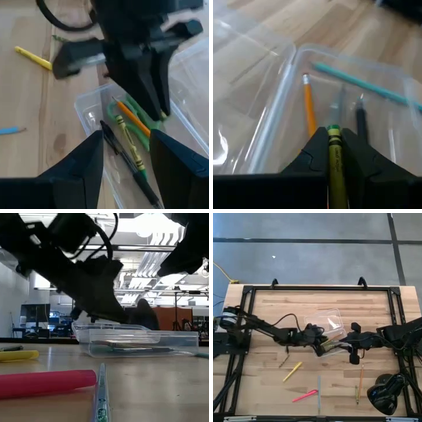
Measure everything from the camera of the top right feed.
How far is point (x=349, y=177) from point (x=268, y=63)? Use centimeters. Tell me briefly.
I'd say 18.5 cm.
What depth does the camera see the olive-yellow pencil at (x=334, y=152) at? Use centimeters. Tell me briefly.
I'd say 8.9 cm.
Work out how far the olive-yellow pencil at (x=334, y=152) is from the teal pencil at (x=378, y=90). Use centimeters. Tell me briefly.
They're about 16.9 cm apart.
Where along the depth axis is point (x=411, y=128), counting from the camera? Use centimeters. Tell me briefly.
Its depth is about 21.4 cm.
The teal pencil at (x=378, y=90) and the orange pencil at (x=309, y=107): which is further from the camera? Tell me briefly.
That's the teal pencil.
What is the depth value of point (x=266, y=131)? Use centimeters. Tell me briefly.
The depth is 17.5 cm.
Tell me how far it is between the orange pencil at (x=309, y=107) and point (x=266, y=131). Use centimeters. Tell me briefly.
Just about 4.8 cm.
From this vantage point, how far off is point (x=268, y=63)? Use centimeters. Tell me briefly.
Estimated at 22.8 cm.
